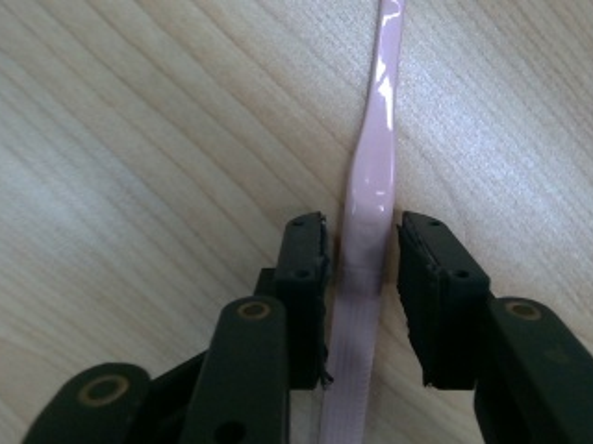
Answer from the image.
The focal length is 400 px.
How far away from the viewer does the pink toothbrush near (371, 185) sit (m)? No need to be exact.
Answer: approx. 0.11 metres
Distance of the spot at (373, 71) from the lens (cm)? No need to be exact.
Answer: approx. 10 centimetres
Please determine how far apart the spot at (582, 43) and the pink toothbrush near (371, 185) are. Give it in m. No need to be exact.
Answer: approx. 0.07 metres
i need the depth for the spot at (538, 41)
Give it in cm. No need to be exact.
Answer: approx. 10 centimetres
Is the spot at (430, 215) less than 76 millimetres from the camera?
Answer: no
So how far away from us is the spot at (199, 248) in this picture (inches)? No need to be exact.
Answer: approx. 5 inches
